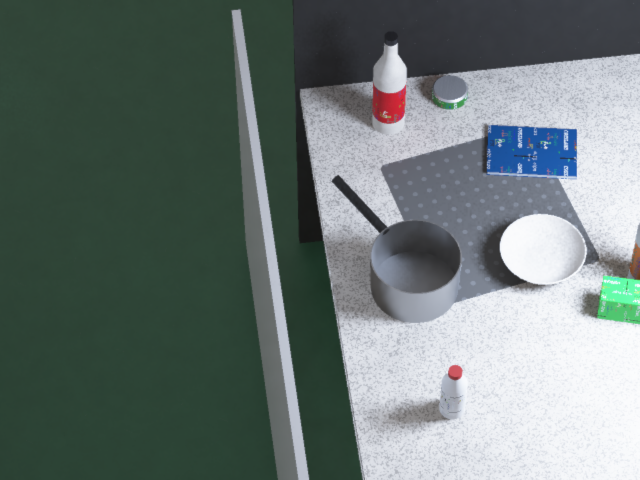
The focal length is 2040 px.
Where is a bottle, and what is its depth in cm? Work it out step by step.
Location: (453, 393)
Edges: (441, 391), (466, 393)
Apparent size = √((466 − 441)² + (393 − 391)²) = 25 px
True size ≈ 5.2 cm
Depth = focal length × true size ÷ apparent size = 2040 × 5.2 ÷ 25 = 424.3 cm
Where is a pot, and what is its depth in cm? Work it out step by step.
Location: (410, 265)
Edges: (370, 253), (443, 227)
Apparent size = √((443 − 370)² + (253 − 227)²) = 77 px
True size ≈ 17.2 cm
Depth = focal length × true size ÷ apparent size = 2040 × 17.2 ÷ 77 = 455.7 cm
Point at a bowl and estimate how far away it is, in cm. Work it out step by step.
Location: (543, 249)
Edges: (500, 249), (585, 249)
Apparent size = 585 − 500 = 85 px
True size ≈ 18.9 cm
Depth = focal length × true size ÷ apparent size = 2040 × 18.9 ÷ 85 = 453.6 cm
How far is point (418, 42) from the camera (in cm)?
477.5
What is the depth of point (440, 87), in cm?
480.8
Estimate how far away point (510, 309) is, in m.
4.474
